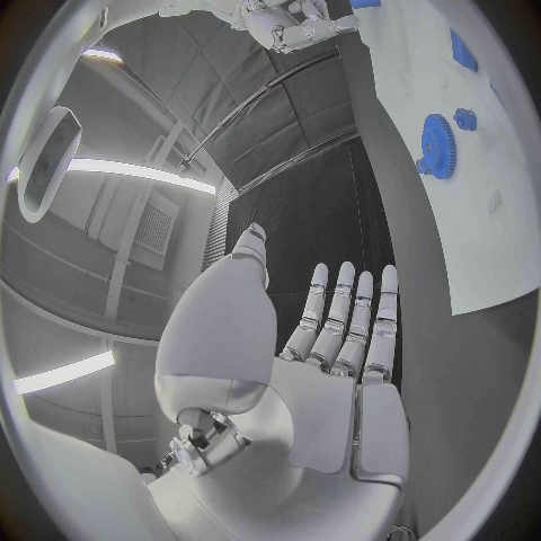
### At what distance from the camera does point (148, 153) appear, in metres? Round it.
Approx. 1.42 metres.

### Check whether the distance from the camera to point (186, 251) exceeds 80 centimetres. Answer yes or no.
Yes.

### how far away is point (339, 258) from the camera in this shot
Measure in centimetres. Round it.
Approx. 73 centimetres.

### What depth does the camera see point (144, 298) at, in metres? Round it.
Approx. 1.42 metres.

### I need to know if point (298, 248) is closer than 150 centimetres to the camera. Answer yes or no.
Yes.

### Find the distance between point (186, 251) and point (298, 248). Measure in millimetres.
Approx. 1533 millimetres.

